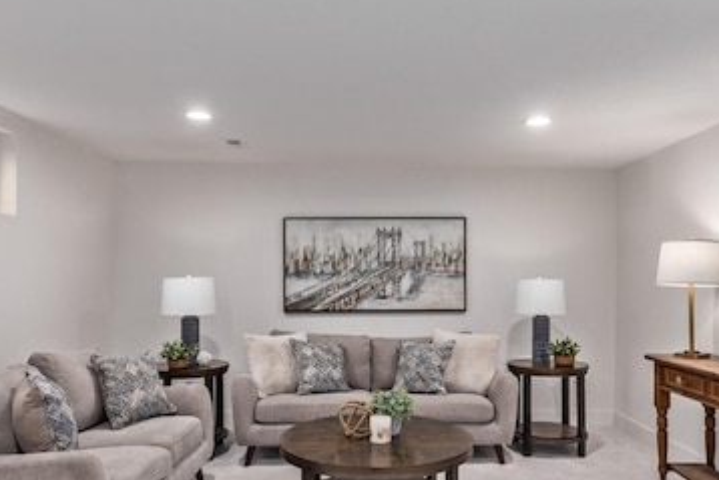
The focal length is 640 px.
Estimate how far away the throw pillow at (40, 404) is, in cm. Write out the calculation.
Edge pixels: (32, 366), (32, 453)
Physical size: about 39.3 cm
Apparent size = 453 - 366 = 87 px
Distance from the camera = focal length * physical size / apparent size = 640 * 39.3 / 87 = 289.1 cm
